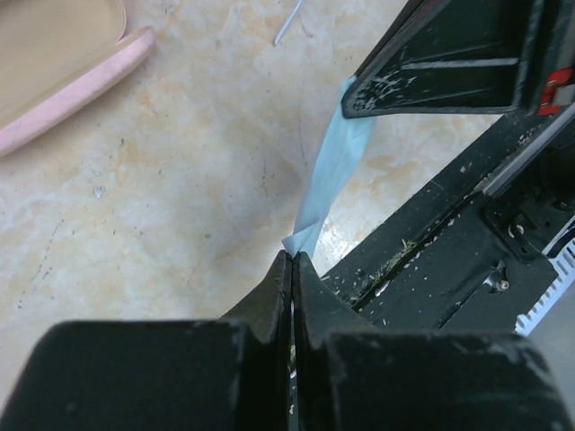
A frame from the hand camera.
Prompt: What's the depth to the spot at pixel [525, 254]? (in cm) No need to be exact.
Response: Looks like 33 cm.

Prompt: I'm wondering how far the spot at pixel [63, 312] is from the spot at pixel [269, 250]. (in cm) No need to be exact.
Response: It comes to 16 cm.

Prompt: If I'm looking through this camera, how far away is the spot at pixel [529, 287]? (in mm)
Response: Close to 331 mm.

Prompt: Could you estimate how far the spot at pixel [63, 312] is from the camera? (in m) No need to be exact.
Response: 0.25 m, roughly.

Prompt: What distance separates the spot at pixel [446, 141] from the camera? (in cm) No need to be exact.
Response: That's 34 cm.

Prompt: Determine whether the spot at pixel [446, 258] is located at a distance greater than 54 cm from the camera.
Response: no

